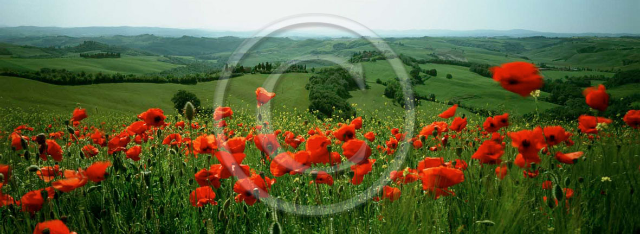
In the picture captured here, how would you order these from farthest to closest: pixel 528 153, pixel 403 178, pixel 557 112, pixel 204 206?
pixel 557 112 → pixel 204 206 → pixel 403 178 → pixel 528 153

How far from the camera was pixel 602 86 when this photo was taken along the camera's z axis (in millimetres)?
2379

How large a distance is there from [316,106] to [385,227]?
47.5 ft

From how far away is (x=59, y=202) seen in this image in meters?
2.67

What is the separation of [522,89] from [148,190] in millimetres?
2655

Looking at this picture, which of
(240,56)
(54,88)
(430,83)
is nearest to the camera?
(240,56)

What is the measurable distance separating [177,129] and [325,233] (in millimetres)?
5839

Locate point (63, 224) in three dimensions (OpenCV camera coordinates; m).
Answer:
(-1.17, 0.49, 1.42)

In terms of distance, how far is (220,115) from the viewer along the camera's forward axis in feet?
10.7

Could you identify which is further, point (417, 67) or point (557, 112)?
point (417, 67)

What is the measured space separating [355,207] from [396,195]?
337 millimetres

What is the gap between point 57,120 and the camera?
14.4 m

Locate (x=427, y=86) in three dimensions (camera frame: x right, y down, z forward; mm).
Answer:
(24150, -6830, 70125)

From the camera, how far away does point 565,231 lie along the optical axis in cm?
175

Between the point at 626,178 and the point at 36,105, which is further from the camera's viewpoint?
the point at 36,105

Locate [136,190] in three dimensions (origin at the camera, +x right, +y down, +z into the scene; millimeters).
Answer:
(-1722, 693, 2930)

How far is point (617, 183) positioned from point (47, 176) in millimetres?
4483

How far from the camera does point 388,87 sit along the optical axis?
32.2m

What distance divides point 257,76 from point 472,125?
41.9m

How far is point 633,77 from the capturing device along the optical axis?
7969 centimetres

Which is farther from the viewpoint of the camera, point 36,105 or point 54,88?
point 54,88

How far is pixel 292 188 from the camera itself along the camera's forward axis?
307 cm

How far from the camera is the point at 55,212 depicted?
2.35 metres
